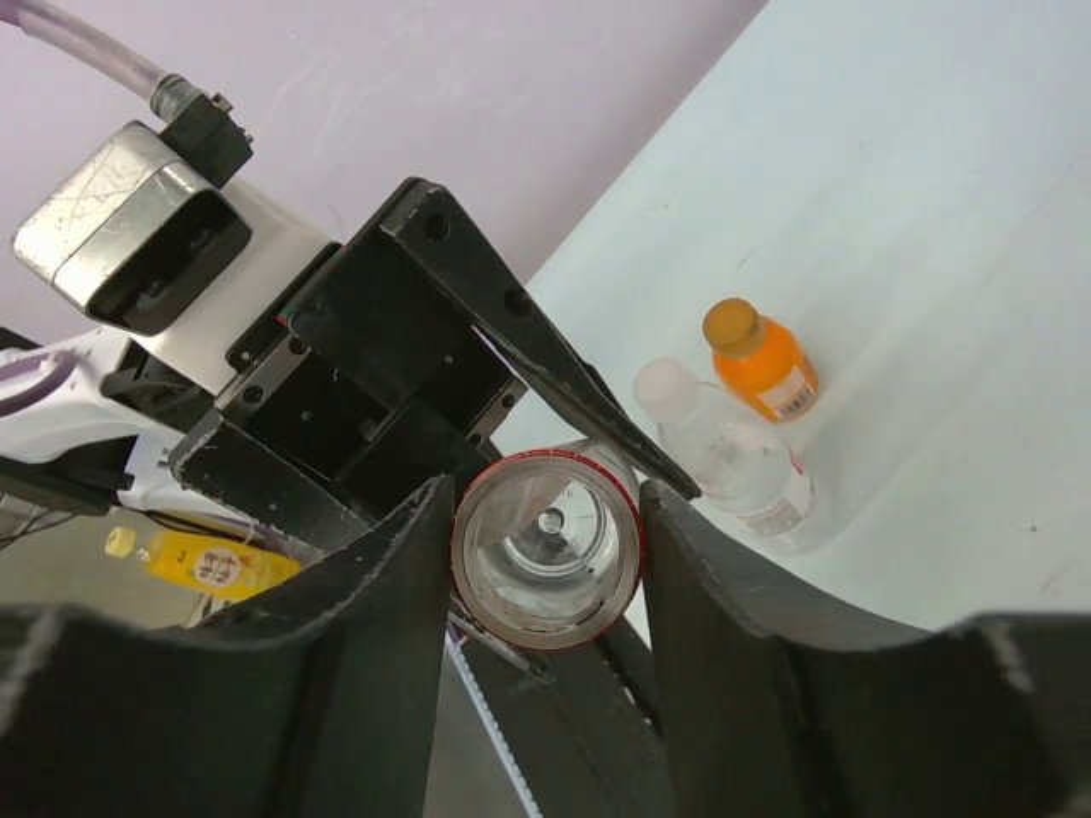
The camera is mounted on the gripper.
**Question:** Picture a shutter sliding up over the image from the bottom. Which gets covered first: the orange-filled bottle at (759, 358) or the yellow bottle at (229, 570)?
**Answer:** The yellow bottle

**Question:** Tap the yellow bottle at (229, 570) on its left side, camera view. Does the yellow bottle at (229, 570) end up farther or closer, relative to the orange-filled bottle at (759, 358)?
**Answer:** Closer

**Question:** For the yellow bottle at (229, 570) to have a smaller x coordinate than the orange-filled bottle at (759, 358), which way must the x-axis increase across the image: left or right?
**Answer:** Right

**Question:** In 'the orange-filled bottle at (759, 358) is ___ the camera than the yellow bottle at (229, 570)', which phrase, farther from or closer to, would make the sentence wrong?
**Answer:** Farther from

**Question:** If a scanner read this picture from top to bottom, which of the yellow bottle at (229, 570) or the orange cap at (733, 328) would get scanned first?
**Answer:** The orange cap

